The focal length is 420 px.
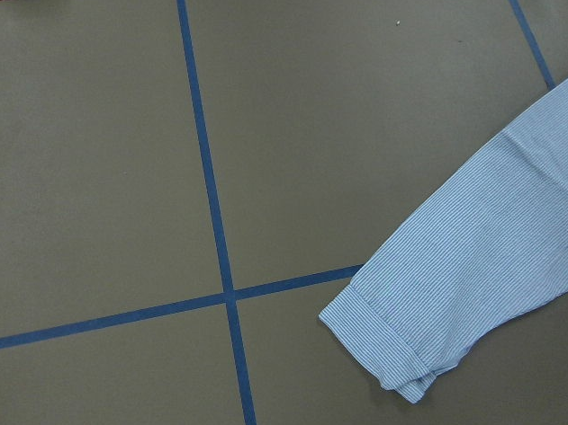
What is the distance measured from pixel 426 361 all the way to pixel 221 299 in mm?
200

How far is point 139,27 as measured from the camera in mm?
492

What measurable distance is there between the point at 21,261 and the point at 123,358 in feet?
0.467

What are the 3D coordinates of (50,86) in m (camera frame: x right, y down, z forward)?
(-0.259, -0.140, 0.467)

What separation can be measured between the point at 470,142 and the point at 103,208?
0.395 metres

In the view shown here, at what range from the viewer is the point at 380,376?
0.383 meters

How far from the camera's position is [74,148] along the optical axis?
1.462 ft

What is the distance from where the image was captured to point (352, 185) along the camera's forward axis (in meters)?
0.440

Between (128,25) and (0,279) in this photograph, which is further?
(128,25)

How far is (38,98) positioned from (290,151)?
0.285 metres

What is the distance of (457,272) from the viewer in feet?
1.346

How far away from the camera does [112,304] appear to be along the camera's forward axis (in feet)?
1.315

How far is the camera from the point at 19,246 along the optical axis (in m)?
0.415

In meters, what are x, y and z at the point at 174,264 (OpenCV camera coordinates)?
(-0.108, 0.051, 0.413)

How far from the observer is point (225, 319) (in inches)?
15.71

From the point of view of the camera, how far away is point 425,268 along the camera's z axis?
0.411 meters

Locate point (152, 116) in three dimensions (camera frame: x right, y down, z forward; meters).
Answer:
(-0.143, -0.105, 0.458)

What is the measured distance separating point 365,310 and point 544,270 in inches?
7.29

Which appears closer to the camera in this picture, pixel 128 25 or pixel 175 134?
pixel 175 134

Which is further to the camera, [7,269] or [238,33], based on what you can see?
[238,33]

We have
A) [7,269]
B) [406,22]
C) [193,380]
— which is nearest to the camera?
[193,380]

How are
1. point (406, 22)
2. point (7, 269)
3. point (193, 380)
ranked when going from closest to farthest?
1. point (193, 380)
2. point (7, 269)
3. point (406, 22)

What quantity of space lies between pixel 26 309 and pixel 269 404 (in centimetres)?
24.7
